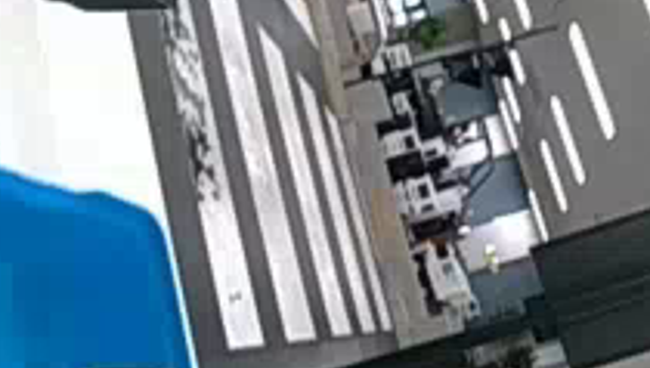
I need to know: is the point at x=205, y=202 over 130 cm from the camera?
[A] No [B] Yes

[B]

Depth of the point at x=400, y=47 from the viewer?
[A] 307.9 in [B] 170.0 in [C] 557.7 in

[A]

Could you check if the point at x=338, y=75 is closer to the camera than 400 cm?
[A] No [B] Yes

[A]

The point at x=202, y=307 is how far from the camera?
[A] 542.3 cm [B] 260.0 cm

[B]

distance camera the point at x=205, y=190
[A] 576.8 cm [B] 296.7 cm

[B]

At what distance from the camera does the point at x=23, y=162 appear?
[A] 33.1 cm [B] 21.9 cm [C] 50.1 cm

[C]

